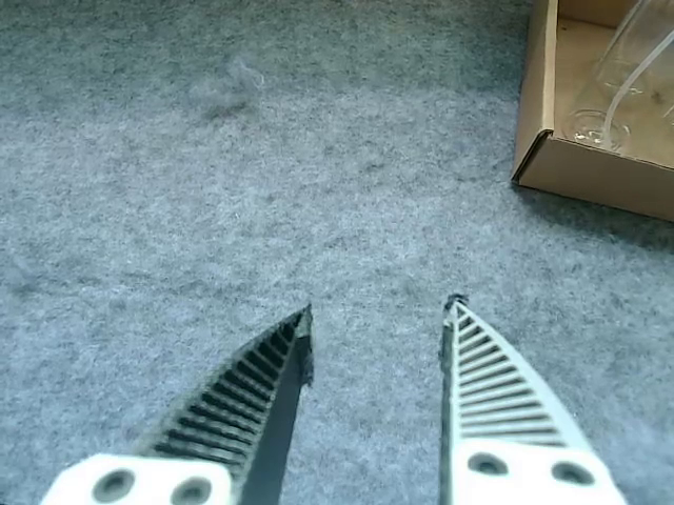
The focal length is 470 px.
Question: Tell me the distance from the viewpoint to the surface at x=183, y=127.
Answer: Approx. 27.1 centimeters

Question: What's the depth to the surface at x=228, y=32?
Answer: Approx. 31.0 centimeters

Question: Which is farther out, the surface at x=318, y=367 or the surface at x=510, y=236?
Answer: The surface at x=510, y=236

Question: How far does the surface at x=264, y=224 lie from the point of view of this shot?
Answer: Approx. 24.3 centimeters

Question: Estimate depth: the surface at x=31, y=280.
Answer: Approx. 22.6 centimeters

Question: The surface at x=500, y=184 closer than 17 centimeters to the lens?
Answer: No

